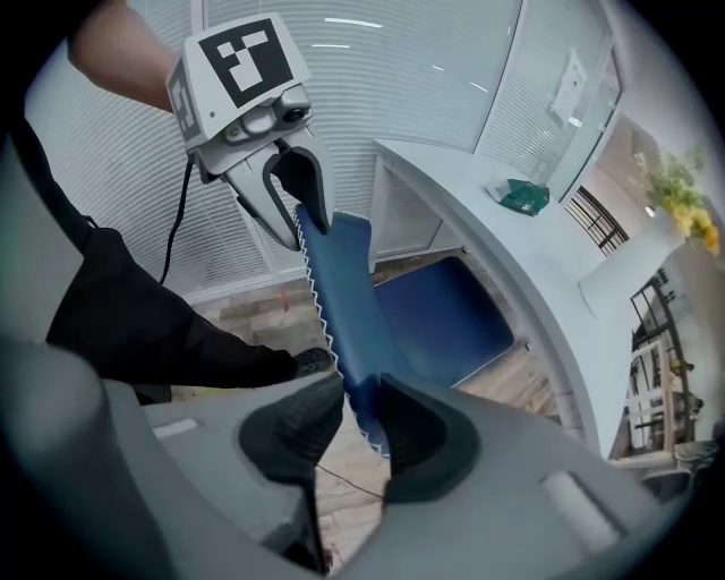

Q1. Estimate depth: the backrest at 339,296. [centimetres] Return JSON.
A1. {"value_cm": 14.4}

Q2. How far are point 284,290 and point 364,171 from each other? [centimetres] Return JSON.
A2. {"value_cm": 81.1}

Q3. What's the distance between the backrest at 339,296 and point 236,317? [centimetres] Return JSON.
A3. {"value_cm": 108.3}

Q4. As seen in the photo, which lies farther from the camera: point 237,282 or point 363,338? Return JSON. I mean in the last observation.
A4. {"value": "point 237,282"}

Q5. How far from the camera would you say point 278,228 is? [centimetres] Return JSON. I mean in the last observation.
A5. {"value_cm": 14.3}

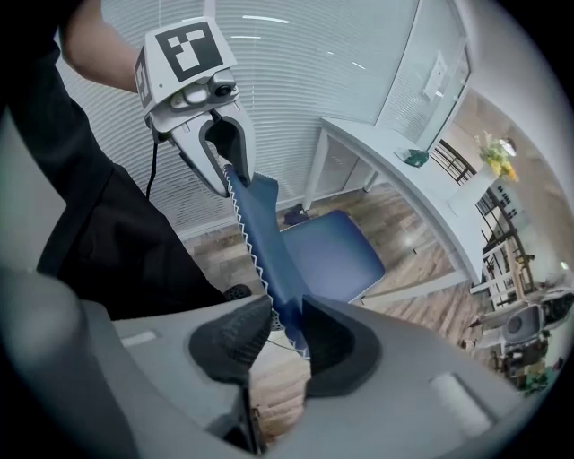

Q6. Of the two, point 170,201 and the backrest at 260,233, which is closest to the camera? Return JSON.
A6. {"value": "backrest at 260,233"}

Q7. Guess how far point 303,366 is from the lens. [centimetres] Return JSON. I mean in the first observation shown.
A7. {"value_cm": 75.2}

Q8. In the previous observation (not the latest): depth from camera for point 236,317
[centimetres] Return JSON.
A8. {"value_cm": 89.9}

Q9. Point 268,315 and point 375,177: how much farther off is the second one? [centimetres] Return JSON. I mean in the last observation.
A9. {"value_cm": 125.9}

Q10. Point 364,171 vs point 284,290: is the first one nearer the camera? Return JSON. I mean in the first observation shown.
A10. {"value": true}

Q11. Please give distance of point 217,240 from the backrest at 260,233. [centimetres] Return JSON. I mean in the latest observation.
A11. {"value_cm": 100.8}

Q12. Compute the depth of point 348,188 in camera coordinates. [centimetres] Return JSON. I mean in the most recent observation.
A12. {"value_cm": 142.3}

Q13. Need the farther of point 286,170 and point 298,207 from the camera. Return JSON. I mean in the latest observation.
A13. {"value": "point 298,207"}

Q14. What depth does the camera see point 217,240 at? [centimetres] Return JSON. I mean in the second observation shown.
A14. {"value_cm": 99.4}

